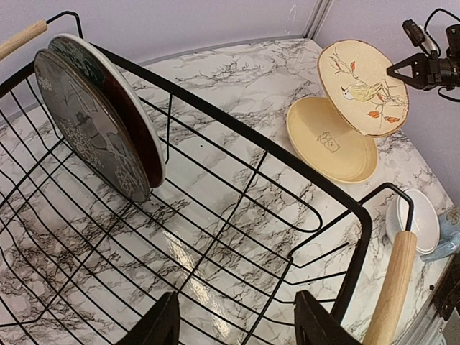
- shift to point the jaws at the dark grey reindeer plate @ 85,118: 162 millimetres to the left, 55 millimetres up
- the dish rack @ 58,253 distance along gripper axis: 132 millimetres
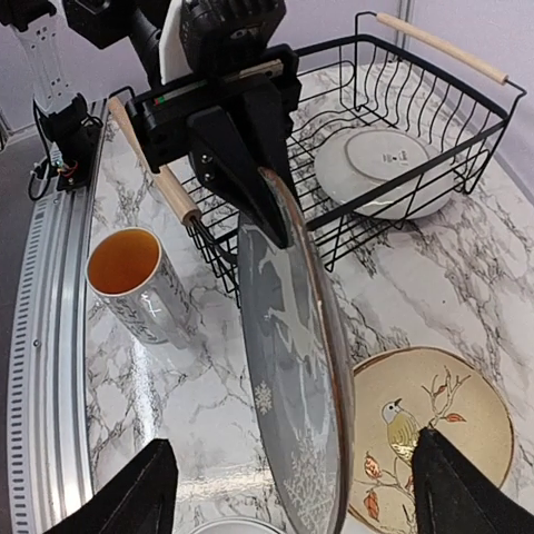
- the dark grey plate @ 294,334 distance along gripper axis: 112 millimetres
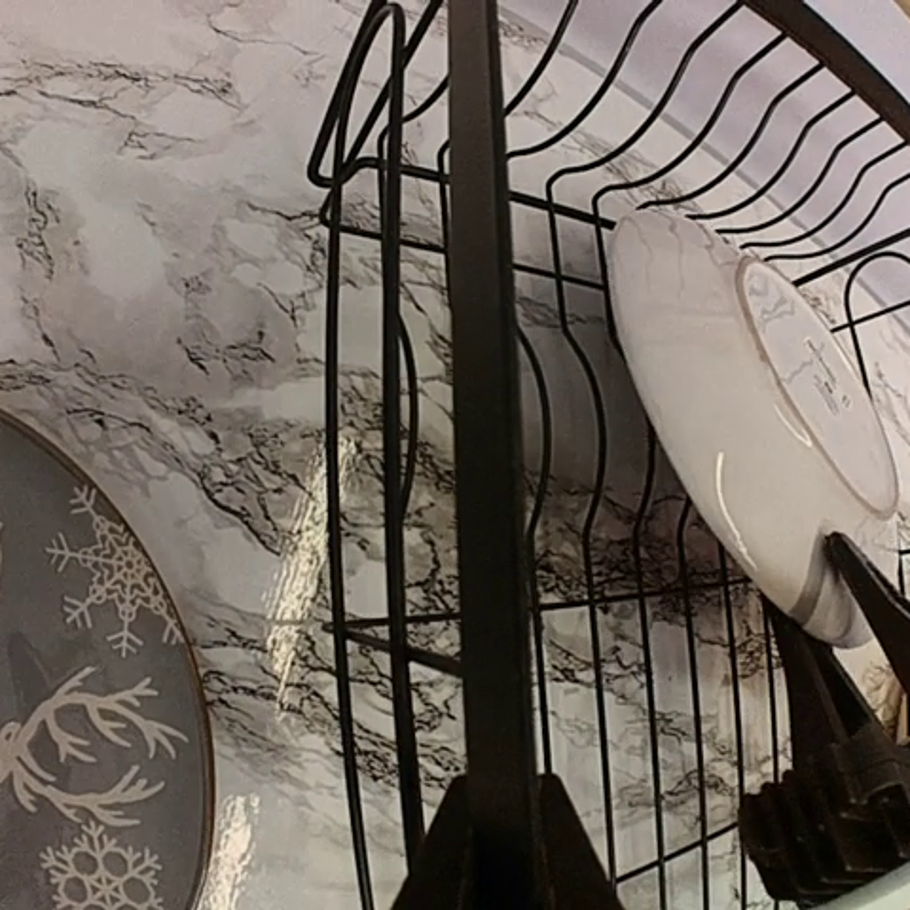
- the dark grey reindeer plate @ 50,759 distance along gripper axis: 34 millimetres
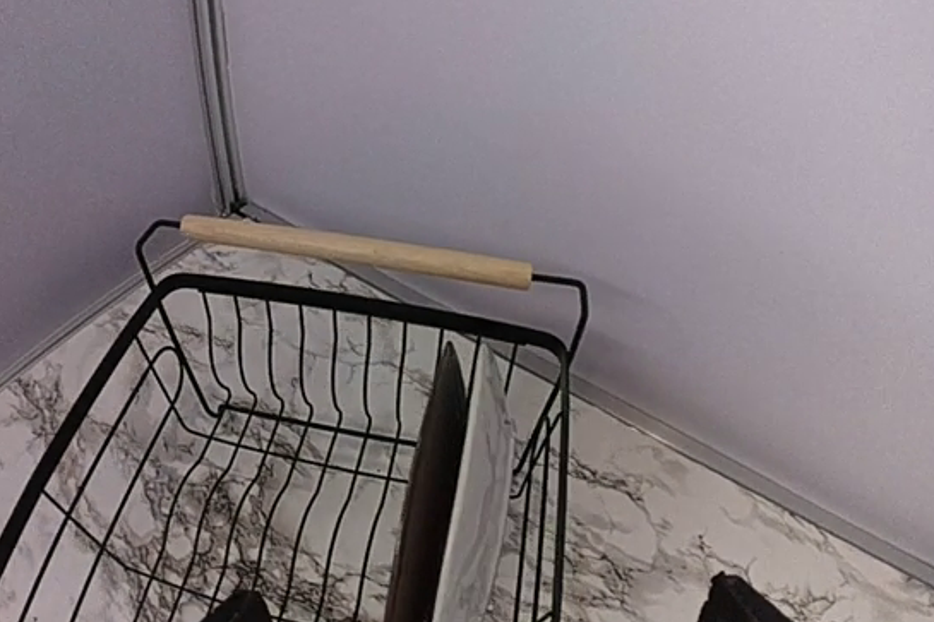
- the dish rack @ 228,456 distance along gripper axis: 318 millimetres
